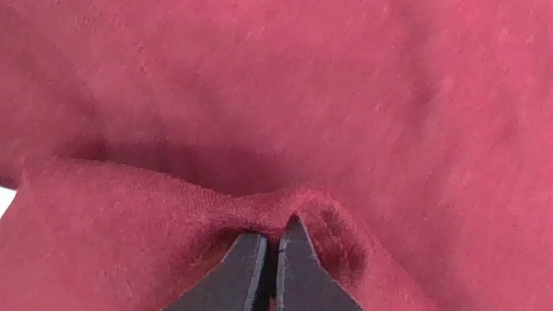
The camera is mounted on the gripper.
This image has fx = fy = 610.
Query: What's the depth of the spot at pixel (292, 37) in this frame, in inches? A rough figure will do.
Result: Its depth is about 8 in.
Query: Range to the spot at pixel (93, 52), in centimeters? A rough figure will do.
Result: 20 cm from the camera.
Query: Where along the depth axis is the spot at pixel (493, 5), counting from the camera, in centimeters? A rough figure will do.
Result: It's about 22 cm away.
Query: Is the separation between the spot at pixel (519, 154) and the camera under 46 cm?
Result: yes
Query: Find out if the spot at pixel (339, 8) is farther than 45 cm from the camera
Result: no
